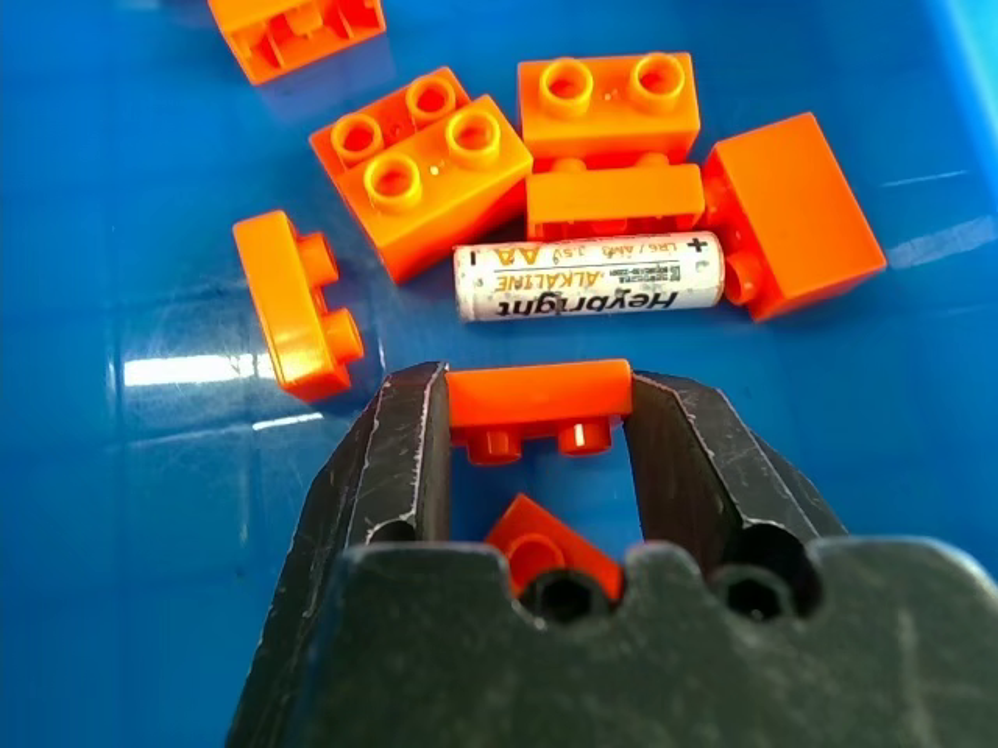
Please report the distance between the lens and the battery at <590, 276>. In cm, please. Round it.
Estimated at 10 cm.
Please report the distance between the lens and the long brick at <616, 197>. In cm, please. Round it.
Estimated at 10 cm.
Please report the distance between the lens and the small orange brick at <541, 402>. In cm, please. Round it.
Estimated at 10 cm.
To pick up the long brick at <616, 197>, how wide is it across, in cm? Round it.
My estimate is 1 cm.
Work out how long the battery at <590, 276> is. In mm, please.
46 mm or so.
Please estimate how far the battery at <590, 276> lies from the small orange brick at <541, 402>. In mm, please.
It comes to 23 mm.
